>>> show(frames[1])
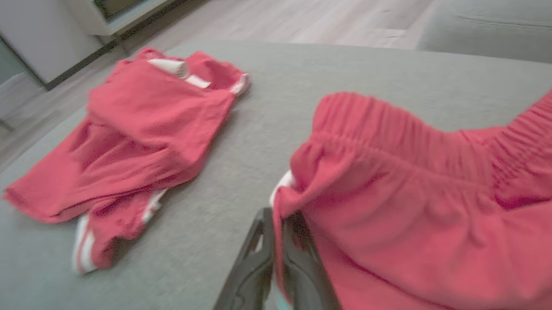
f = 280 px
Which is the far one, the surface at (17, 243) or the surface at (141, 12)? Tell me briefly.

I'd go with the surface at (141, 12).

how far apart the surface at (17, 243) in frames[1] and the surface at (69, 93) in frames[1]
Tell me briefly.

My estimate is 1.745 metres.

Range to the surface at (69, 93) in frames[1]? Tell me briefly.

It's about 1.642 metres away.

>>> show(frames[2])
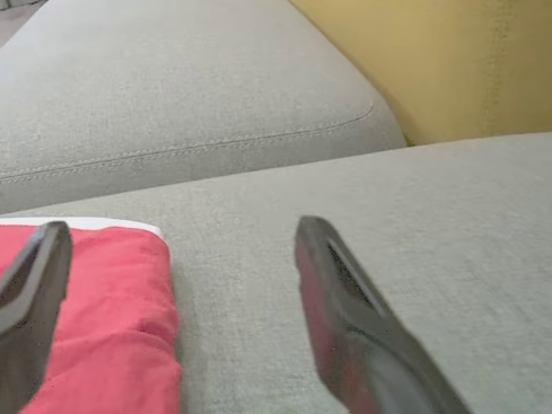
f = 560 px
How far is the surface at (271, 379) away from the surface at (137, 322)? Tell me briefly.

Best guess: 0.059 metres.

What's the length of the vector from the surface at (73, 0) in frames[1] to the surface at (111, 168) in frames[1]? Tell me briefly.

About 1.920 metres, straight-line.

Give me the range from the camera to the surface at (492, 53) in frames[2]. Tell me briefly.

Its depth is about 0.529 metres.

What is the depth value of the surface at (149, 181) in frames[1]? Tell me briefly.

0.195 metres or so.

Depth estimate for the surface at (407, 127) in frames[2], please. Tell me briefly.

It's roughly 0.661 metres from the lens.

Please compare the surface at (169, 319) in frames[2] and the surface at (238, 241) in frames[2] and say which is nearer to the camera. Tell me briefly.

The surface at (169, 319) in frames[2] is closer to the camera.

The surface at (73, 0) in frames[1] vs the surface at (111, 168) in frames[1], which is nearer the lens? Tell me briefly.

Should be the surface at (111, 168) in frames[1].

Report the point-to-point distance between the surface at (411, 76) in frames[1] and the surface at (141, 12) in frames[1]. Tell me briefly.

Estimated: 1.923 metres.

